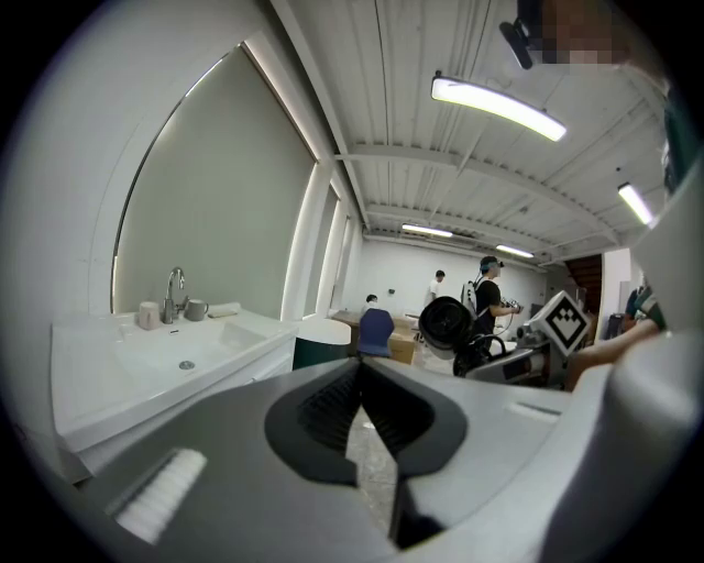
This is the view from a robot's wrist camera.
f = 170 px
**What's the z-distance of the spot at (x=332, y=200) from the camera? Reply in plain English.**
The camera is 2.70m from the spot at (x=332, y=200).

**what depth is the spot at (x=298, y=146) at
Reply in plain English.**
1.49m or so.

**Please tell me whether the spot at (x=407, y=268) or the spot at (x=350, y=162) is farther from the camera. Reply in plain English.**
My answer is the spot at (x=407, y=268).

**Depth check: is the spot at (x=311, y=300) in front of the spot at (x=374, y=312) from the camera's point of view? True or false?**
false

